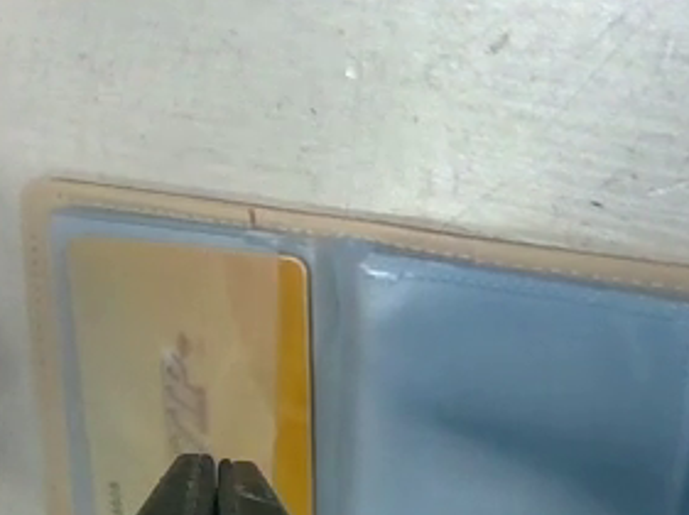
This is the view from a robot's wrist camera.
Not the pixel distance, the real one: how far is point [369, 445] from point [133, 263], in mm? roughly 62 mm
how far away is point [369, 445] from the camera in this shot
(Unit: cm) roughly 18.1 cm
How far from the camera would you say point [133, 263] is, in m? roughly 0.199 m
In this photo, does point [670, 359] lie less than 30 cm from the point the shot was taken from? yes
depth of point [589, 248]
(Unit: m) roughly 0.158 m
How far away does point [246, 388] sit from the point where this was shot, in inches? roughly 7.5 in
